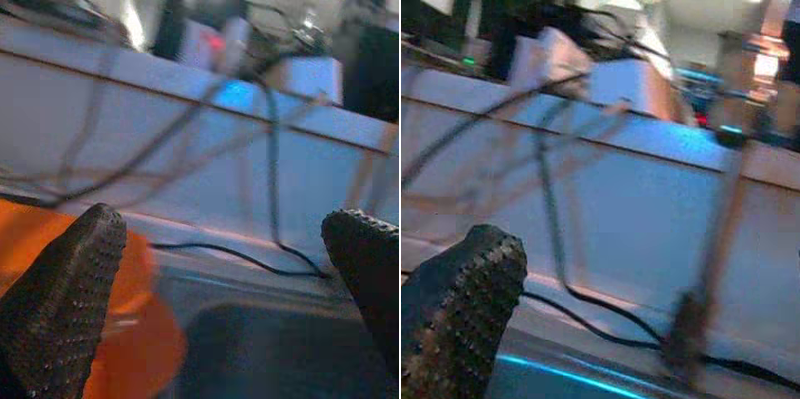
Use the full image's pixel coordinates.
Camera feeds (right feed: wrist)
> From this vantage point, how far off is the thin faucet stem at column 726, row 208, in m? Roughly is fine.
0.40
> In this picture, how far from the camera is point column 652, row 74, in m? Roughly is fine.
0.42
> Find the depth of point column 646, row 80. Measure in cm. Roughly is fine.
41
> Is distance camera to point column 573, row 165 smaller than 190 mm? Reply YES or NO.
NO
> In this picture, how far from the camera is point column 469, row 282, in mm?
74
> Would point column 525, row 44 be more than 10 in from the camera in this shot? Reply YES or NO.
YES
